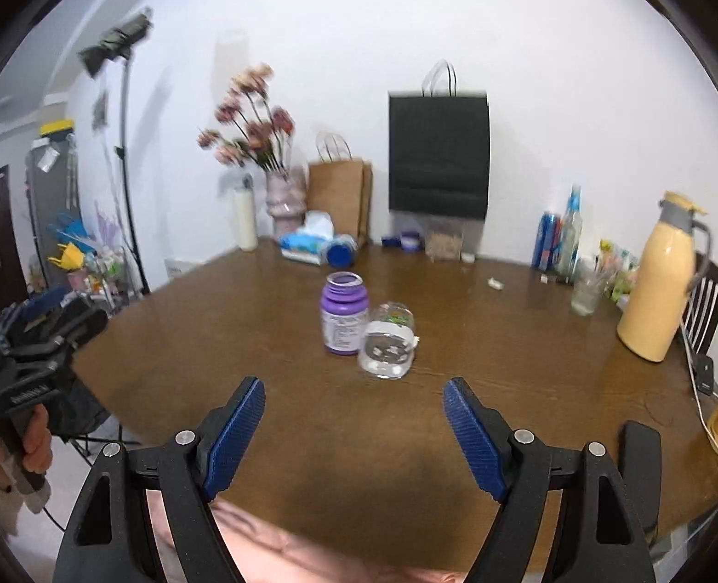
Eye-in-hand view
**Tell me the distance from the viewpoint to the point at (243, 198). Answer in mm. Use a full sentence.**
From the viewpoint of this photo, the point at (243, 198) is 764 mm away.

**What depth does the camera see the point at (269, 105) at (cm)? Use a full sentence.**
The point at (269, 105) sits 78.6 cm from the camera.

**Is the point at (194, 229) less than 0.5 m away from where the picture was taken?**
nope

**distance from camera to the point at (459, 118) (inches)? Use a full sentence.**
Measured from the camera, the point at (459, 118) is 21.4 in away.

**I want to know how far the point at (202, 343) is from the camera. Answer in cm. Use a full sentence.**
From where the picture was taken, the point at (202, 343) is about 38.9 cm away.

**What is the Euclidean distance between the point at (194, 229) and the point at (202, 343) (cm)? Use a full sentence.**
The straight-line distance between the point at (194, 229) and the point at (202, 343) is 97.7 cm.

